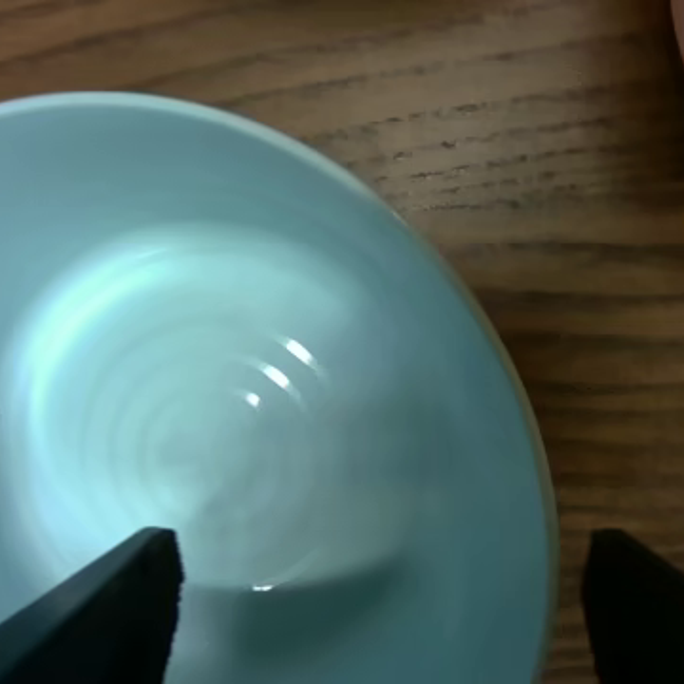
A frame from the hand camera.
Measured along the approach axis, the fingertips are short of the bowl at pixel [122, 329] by 4.1 centimeters.
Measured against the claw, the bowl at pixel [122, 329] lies left.
